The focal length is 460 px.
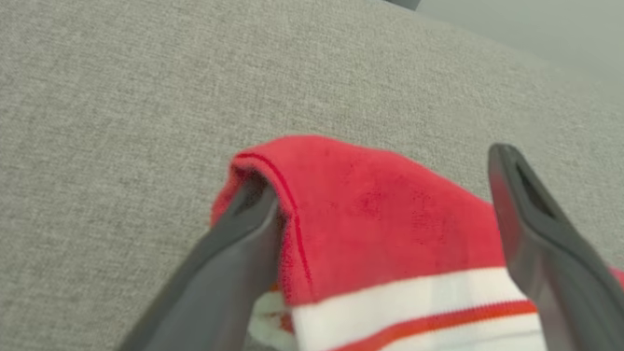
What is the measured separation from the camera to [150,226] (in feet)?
0.51

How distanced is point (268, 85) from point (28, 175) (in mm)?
93

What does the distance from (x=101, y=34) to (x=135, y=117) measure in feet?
0.15

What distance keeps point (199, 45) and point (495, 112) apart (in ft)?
0.53

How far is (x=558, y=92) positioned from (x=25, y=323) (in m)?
0.30

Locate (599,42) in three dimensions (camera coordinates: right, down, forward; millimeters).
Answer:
(451, -208, 644)

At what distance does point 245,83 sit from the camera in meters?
0.20

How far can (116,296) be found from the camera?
0.14m

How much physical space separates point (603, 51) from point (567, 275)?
76.0 cm

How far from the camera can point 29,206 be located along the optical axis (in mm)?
148

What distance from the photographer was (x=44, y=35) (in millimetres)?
186

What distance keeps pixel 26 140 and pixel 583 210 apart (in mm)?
238

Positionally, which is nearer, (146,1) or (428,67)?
(146,1)

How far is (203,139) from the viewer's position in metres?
0.18

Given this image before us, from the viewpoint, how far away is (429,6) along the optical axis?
61.6 centimetres

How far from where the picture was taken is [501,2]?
601mm

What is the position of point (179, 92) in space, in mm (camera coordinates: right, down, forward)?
(-52, -33, 187)

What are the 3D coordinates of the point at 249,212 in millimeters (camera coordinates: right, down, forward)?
(-11, 7, 86)

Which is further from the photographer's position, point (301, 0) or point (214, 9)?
point (301, 0)

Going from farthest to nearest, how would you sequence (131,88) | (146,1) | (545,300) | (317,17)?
(317,17), (146,1), (131,88), (545,300)

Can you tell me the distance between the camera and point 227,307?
0.07m

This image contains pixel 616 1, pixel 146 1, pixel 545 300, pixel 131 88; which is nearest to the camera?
pixel 545 300

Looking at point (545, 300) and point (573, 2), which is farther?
point (573, 2)
